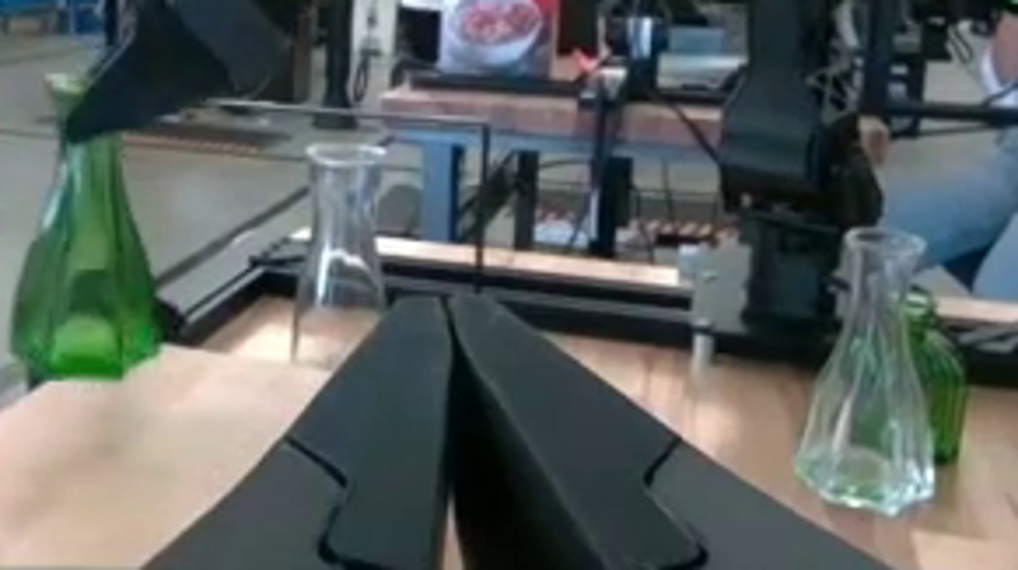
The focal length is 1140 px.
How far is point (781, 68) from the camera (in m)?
0.69
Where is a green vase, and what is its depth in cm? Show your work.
Location: (85, 302)
Edge pixels: (76, 146), (87, 376)
Size in pixels = √((87 - 76)² + (376 - 146)²) = 230 px
True size ≈ 10.5 cm
Depth = focal length · true size / size in pixels = 1140 · 10.5 / 230 = 52.0 cm
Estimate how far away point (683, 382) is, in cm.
69.4
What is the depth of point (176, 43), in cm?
45.9
